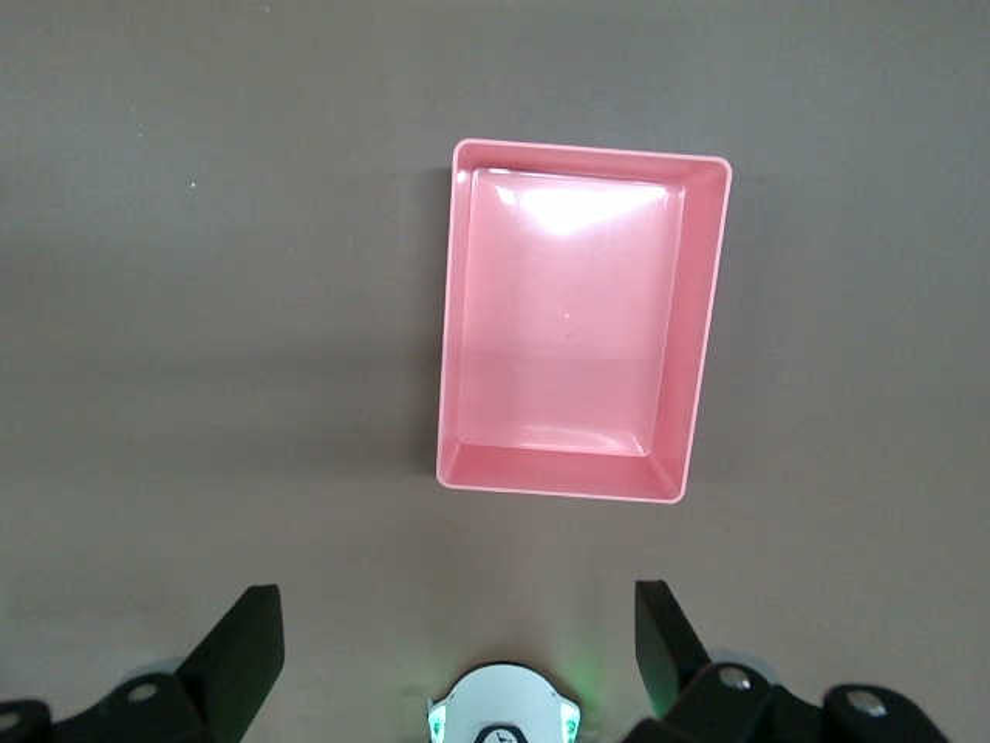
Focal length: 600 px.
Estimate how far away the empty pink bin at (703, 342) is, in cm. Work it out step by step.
True size ≈ 32.5 cm
Opposite edges: (568, 495), (593, 149)
Size in pixels = √((593 − 568)² + (495 − 149)²) = 347 px
Depth = focal length × true size / size in pixels = 600 × 32.5 / 347 = 56.2 cm
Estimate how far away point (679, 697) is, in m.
0.11
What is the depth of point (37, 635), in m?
0.75
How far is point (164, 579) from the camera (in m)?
0.72
